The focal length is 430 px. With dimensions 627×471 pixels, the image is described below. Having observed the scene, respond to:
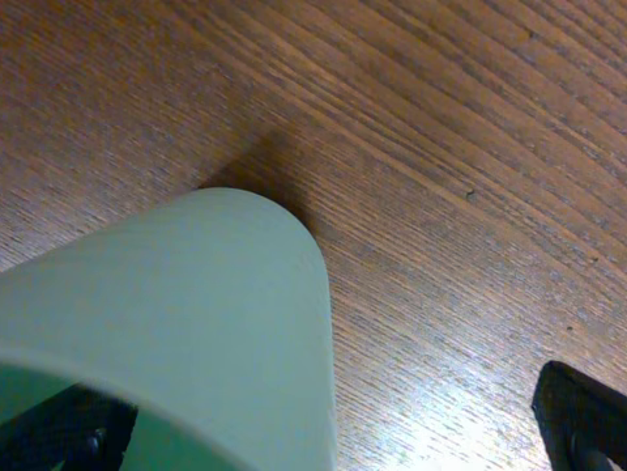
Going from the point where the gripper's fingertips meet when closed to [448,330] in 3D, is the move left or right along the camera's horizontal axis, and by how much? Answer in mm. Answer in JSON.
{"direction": "right", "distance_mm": 40}

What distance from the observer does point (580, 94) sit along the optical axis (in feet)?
0.367

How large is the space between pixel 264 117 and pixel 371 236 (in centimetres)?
4.7

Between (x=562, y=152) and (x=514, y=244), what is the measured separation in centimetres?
3.0

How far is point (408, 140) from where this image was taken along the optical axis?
0.120m

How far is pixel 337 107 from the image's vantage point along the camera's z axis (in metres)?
0.119

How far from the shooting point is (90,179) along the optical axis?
0.433ft

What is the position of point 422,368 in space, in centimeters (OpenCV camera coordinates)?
(3.7, 4.5, 14.2)

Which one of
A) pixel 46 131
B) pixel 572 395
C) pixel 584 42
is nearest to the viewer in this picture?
pixel 572 395

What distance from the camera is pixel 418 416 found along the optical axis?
14.8cm

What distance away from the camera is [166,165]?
5.05 inches

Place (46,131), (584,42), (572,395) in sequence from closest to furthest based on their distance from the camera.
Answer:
(572,395) < (584,42) < (46,131)

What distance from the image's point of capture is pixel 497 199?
12.3 cm

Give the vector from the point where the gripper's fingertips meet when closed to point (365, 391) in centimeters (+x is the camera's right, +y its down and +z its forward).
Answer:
(1.3, 2.0, 5.2)

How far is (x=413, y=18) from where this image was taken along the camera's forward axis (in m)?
0.110

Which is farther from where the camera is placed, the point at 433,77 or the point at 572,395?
the point at 433,77

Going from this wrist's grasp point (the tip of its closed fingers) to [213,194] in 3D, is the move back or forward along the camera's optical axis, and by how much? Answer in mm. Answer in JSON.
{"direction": "forward", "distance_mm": 23}

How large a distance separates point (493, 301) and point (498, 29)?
80 millimetres

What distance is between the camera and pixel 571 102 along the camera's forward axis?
113 mm

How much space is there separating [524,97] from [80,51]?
12.4cm

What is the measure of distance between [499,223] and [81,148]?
4.99 inches

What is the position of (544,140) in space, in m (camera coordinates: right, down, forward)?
(0.066, -0.027, 0.116)

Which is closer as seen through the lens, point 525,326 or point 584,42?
point 584,42

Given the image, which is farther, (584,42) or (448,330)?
(448,330)

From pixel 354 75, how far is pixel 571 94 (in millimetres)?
60

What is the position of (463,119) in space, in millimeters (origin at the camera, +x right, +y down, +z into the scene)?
(42, -33, 117)

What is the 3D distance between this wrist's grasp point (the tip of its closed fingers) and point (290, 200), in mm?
57
